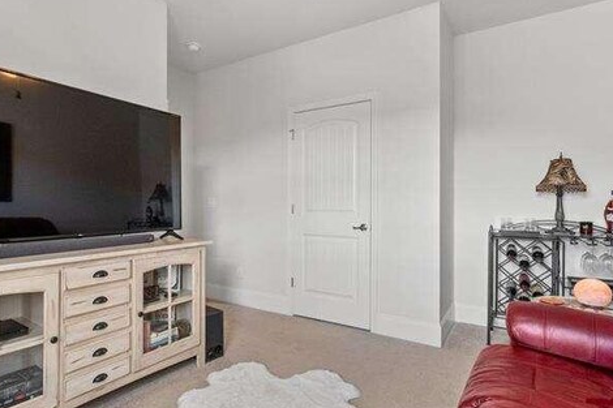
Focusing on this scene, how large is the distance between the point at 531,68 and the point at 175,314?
3400mm

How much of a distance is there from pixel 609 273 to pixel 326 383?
90.6 inches

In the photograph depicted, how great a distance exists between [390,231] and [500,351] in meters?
1.61

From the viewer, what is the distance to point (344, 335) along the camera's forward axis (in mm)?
3201

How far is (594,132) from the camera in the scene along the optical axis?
10.4 feet

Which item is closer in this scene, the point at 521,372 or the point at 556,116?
the point at 521,372

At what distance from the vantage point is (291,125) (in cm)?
372

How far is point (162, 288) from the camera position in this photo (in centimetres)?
233

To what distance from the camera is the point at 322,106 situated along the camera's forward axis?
3528 mm

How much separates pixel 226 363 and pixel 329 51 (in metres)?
2.74

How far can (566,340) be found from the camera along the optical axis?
1.63m

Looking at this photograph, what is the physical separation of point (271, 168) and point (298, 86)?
84 cm

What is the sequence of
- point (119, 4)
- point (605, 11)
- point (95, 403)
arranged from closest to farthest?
1. point (95, 403)
2. point (119, 4)
3. point (605, 11)

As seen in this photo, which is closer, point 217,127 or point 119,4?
point 119,4

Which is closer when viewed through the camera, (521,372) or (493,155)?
(521,372)

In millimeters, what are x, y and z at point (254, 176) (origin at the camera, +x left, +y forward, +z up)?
(547, 3987, 289)

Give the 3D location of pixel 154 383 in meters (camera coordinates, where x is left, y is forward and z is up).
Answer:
(0.92, 2.27, -1.08)

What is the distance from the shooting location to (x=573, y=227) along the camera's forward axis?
10.5ft

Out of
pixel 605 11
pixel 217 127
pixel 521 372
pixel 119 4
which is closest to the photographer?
pixel 521 372

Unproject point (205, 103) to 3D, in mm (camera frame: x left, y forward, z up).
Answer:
(1180, 4374, 1168)

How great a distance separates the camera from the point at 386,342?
309cm

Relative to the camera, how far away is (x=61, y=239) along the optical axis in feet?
6.32

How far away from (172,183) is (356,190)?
1.58 metres
